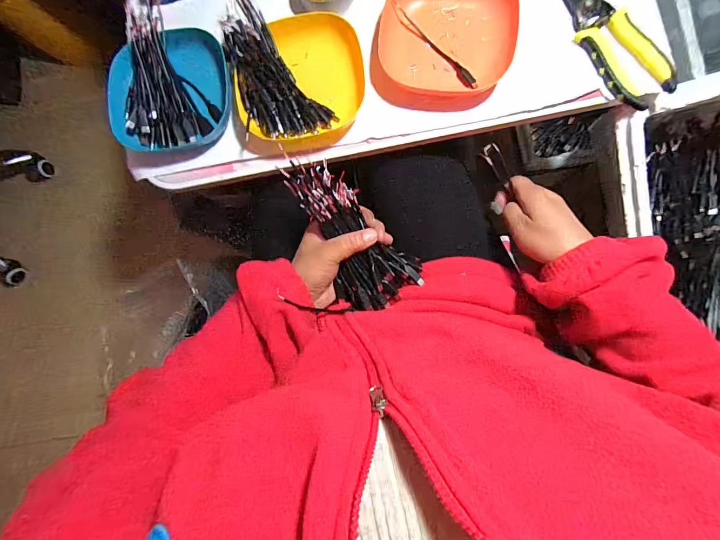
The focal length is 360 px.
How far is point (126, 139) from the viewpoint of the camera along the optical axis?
410 millimetres

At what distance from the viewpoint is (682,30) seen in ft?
2.024

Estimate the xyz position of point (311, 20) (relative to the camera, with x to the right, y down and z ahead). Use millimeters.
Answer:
(-54, -279, 389)

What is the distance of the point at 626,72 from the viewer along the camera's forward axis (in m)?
0.349

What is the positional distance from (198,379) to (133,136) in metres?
0.293

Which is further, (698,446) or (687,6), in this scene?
(687,6)

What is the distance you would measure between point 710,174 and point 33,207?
151.9cm

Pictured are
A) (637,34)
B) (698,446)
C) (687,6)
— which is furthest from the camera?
(687,6)

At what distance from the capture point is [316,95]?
39.5 centimetres

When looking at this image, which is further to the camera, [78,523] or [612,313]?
[612,313]

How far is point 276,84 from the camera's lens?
38.1 centimetres

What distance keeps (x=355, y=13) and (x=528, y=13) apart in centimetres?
19.2

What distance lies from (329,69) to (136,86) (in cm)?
22.4

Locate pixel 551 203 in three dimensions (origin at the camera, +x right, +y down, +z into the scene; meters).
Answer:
(0.191, -0.067, 0.346)

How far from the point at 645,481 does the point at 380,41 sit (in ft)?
1.399

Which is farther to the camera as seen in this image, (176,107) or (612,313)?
(176,107)

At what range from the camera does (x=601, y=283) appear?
29.6 cm

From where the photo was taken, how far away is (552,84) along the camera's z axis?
1.181 feet

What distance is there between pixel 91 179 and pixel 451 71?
127.1cm

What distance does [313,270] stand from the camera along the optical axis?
0.369 metres

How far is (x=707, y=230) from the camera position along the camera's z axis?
17.60 inches

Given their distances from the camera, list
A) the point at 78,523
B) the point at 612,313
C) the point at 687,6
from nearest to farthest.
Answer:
the point at 78,523
the point at 612,313
the point at 687,6

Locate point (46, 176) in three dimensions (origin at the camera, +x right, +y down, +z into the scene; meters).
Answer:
(-0.912, -0.275, 1.053)
